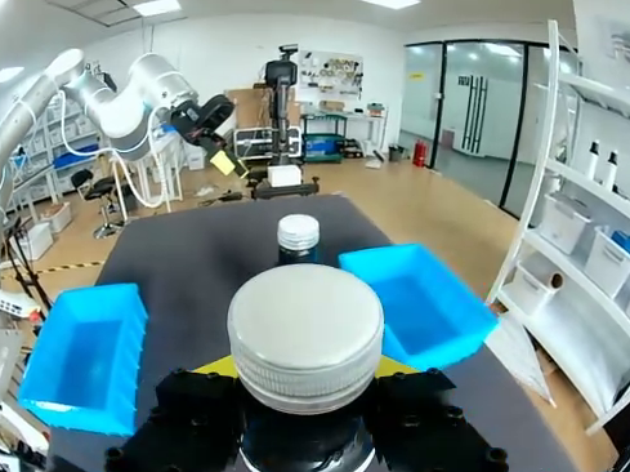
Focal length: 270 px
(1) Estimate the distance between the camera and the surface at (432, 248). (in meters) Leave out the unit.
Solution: 2.11
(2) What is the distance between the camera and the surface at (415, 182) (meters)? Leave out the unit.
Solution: 3.49
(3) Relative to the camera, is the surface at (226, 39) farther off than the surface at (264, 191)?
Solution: yes
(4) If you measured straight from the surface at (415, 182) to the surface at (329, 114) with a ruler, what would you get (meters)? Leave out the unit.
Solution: 1.73
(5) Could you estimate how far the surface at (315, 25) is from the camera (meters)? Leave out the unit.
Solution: 3.38
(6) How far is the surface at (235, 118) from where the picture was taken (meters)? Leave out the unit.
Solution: 3.75
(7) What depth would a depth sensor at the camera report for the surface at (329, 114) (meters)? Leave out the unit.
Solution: 4.01
